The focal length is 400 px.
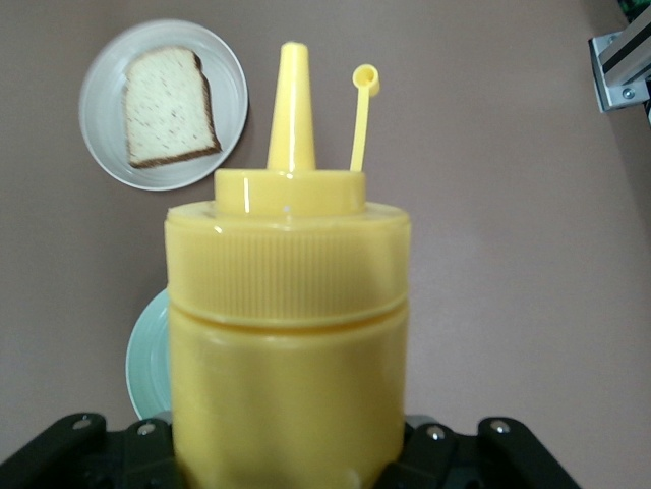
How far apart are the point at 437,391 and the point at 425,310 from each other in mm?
86

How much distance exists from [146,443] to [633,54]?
484 mm

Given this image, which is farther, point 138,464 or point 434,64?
point 434,64

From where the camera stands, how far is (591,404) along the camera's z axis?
1.311 ft

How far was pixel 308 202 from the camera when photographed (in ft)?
0.283

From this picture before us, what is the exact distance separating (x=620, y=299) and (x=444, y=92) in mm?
289

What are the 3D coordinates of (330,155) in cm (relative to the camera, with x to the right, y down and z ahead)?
(0.2, -10.3, 44.8)

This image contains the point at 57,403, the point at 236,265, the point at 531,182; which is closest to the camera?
the point at 236,265

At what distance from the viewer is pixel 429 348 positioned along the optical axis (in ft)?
1.378

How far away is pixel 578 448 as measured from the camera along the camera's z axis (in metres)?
0.397

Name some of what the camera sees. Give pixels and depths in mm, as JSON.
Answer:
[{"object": "beige plate", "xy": [229, 92], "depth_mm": 453}, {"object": "bottle", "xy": [288, 336], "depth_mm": 82}]

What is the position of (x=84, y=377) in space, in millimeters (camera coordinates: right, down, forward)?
(-284, 153, 455)

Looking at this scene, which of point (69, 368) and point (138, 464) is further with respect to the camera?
point (69, 368)

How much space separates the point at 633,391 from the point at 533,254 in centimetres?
16.8

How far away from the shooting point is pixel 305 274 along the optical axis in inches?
3.15

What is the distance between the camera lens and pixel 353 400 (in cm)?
8.8

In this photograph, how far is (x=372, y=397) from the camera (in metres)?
0.092

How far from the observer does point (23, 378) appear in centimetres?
46.2
